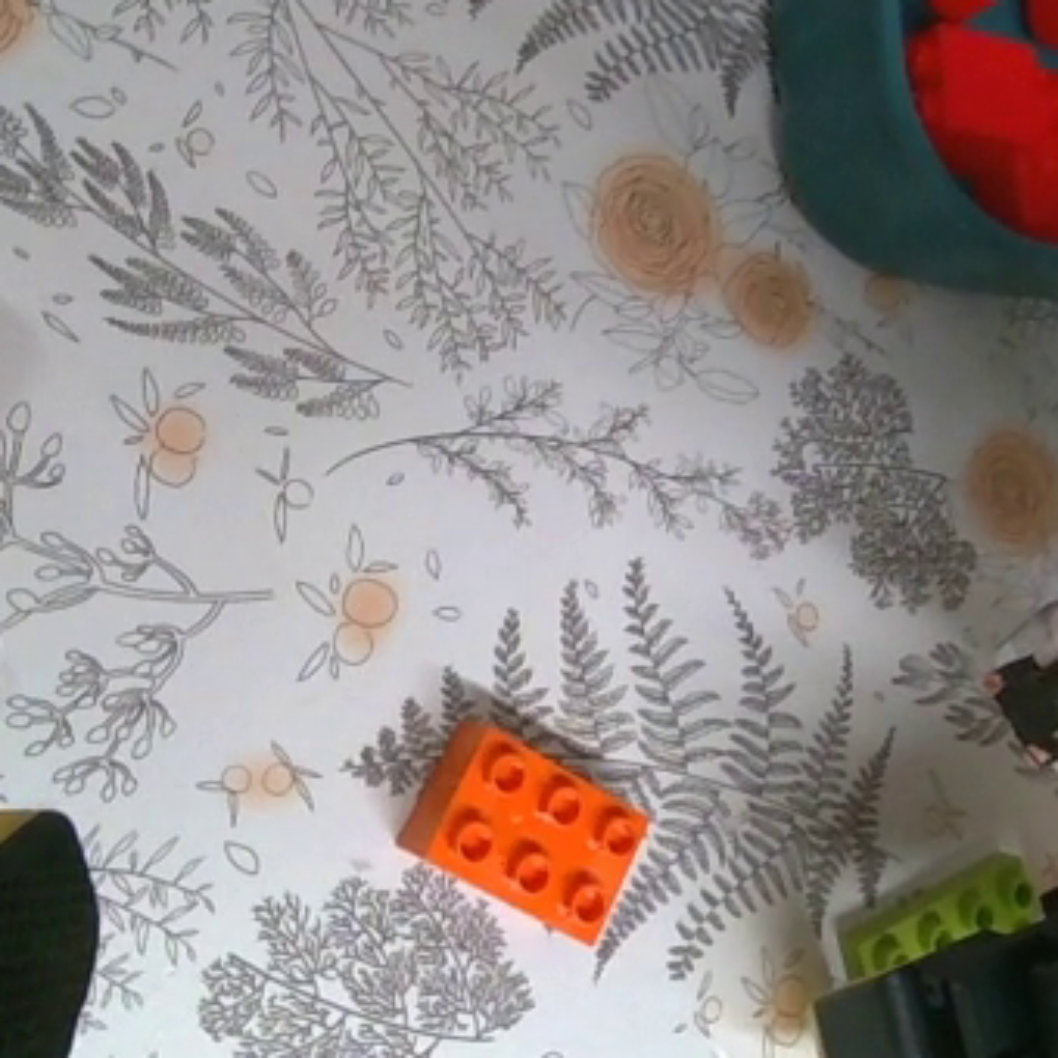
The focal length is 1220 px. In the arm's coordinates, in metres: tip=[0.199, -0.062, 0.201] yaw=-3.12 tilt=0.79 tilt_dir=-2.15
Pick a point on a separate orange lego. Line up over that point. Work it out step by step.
Separate orange lego: at (527, 832)
Going straight down, the gripper lands at: (177, 723)
Offset right in the image ≈ 0.073 m
Offset up in the image ≈ -0.026 m
Image right, in the arm's axes = (cos(yaw), sin(yaw)) = (cos(-3.12), sin(-3.12)) = (-1.000, -0.022)
Image up, in the arm's axes = (-sin(yaw), cos(yaw)) = (0.022, -1.000)
Move = offset right × image right + offset up × image up = 0.073 × (-1.000, -0.022) + (-0.026) × (0.022, -1.000) = (-0.074, 0.024) m
Target = tip + move = (0.199, -0.062) + (-0.074, 0.024) = (0.125, -0.038) m
Distance to move = √((-0.074)² + 0.024²) = 0.078 m
Lined up to begin with (within 0.02 m)? 0.078 ≥ 0.02, so no
